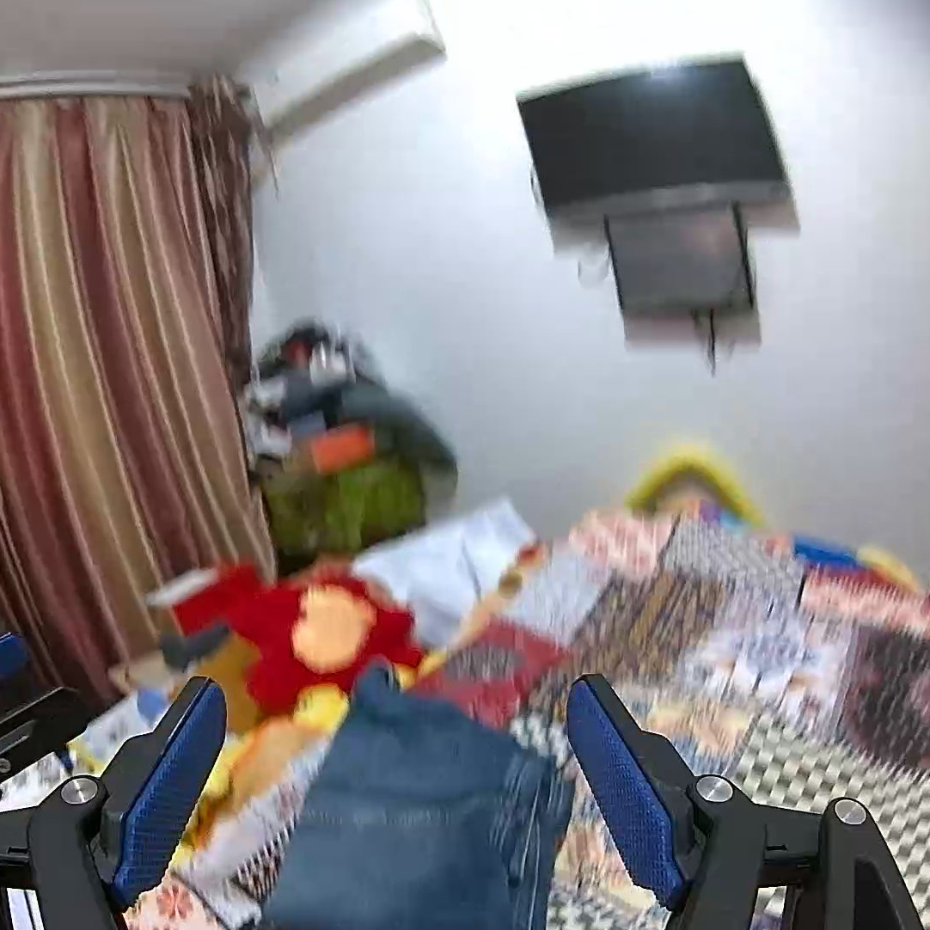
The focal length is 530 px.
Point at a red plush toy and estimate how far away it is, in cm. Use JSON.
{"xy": [321, 631], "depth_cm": 79.1}
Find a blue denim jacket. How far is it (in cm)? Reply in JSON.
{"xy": [421, 852], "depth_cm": 35.8}
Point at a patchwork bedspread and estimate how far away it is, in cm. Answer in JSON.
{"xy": [798, 681], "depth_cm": 42.9}
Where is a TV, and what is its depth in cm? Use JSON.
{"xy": [664, 137], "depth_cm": 100.8}
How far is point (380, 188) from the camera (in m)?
1.685
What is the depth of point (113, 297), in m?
1.595
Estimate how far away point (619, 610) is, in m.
0.712
